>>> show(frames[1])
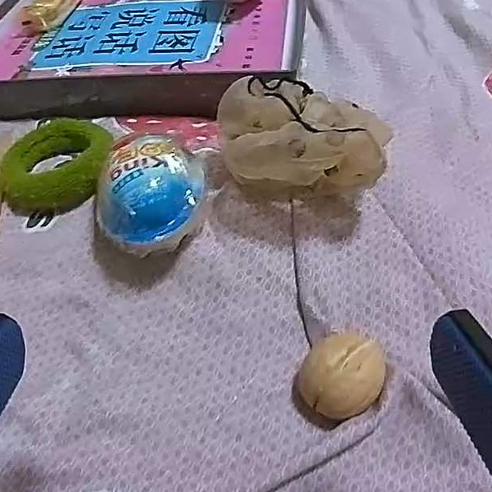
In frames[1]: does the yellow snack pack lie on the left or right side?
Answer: left
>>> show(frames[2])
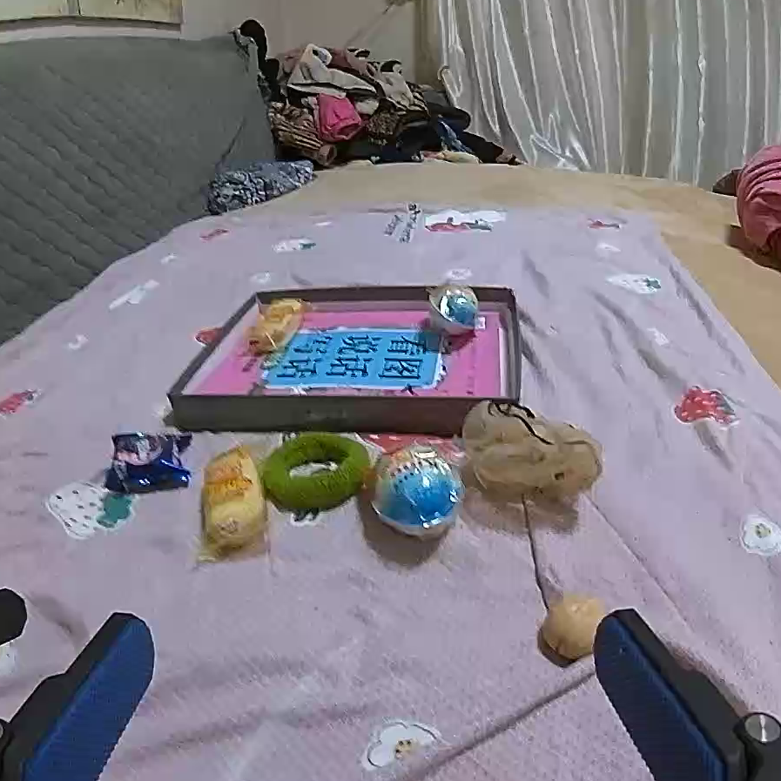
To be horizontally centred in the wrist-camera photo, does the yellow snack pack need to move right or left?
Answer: right
